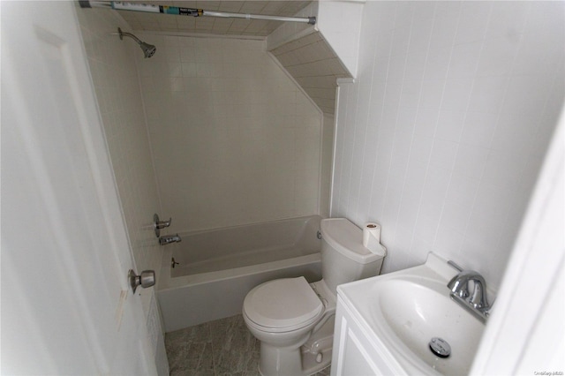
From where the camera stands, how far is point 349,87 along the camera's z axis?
5.06 feet

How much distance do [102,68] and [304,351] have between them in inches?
73.1

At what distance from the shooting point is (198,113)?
2322 millimetres

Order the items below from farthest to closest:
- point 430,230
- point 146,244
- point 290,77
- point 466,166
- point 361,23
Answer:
point 290,77 → point 146,244 → point 361,23 → point 430,230 → point 466,166

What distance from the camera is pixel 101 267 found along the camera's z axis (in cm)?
60

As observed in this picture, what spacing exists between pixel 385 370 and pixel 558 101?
0.86 metres

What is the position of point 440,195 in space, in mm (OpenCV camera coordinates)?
(600, 29, 1038)

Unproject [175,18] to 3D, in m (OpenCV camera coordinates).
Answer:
(-0.68, -1.07, 1.72)

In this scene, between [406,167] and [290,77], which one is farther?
[290,77]

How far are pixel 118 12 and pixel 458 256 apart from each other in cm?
210

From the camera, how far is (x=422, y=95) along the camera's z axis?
106 cm

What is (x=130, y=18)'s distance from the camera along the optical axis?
1715 mm

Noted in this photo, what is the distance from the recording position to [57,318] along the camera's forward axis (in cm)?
40

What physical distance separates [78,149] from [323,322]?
1466mm

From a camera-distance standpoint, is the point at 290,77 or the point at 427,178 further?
the point at 290,77

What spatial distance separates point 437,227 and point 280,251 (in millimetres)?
1841

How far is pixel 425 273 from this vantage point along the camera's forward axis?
107 centimetres

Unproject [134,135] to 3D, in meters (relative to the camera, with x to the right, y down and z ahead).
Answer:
(-0.94, -0.34, 1.74)

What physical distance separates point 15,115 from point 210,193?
7.36ft

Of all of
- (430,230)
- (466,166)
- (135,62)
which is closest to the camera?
(466,166)

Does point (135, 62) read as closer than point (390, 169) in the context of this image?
No

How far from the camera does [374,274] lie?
140cm

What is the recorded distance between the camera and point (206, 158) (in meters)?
2.46
